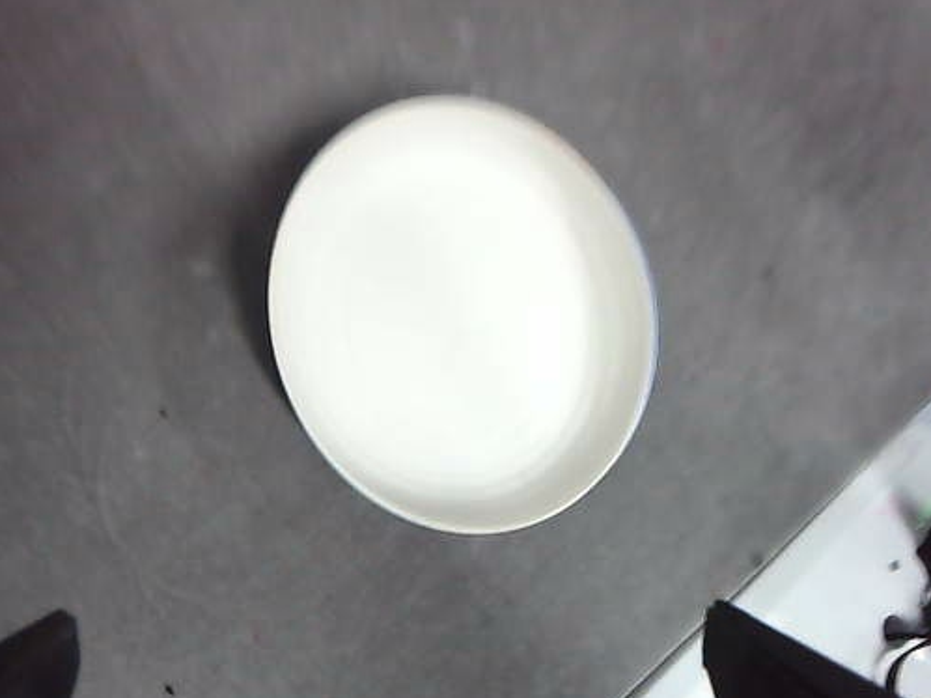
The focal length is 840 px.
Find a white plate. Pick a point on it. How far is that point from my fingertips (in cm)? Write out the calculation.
Where the fingertips would meet: pixel (401, 629), depth ≈ 12.3 cm
White plate: pixel (459, 312), depth ≈ 42.6 cm
Ahead = object depth - fingertip depth = 42.6 - 12.3 = 30.3 cm
Right of the fingertips ≈ 3.2 cm
Down from the fingertips ≈ -8.7 cm
Straight-line distance = √(ahead² + right² + down²) = √(30.3² + 3.2² + (-8.7)²) = 31.7 cm
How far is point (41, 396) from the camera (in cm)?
37.2
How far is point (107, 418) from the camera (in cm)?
37.8
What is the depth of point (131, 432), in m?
0.381
